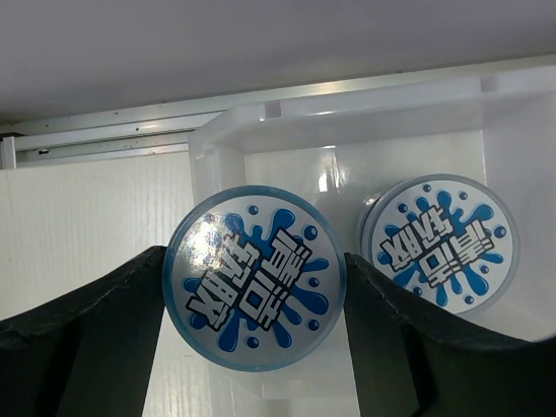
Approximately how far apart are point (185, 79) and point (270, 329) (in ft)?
0.624

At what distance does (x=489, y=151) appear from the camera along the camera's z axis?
0.228 meters

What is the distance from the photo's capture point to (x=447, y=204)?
17.0 centimetres

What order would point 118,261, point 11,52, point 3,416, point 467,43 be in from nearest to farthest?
point 3,416
point 11,52
point 467,43
point 118,261

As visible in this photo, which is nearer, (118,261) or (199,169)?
(199,169)

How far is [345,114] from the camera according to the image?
173 millimetres

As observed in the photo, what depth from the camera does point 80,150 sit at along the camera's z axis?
290mm

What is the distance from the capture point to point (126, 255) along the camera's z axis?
0.267 metres

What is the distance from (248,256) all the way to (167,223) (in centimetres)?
15.2

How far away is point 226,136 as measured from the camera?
0.194 metres

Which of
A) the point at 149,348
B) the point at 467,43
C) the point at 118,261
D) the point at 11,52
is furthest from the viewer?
the point at 118,261

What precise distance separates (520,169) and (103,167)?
247mm

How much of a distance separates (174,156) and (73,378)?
20.0cm

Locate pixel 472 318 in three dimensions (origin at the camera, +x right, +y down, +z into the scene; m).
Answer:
(0.087, 0.049, 0.177)

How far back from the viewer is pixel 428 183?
17.1 cm

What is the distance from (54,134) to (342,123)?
228 millimetres

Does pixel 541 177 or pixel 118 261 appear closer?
pixel 541 177

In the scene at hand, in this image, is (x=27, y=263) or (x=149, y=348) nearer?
(x=149, y=348)

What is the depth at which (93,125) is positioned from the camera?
11.56 inches

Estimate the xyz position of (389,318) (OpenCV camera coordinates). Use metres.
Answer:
(0.025, 0.024, 0.088)

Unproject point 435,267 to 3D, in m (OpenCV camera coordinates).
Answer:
(0.068, 0.025, 0.171)

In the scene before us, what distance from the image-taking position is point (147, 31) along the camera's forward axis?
195 millimetres

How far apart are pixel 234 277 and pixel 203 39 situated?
0.139 m
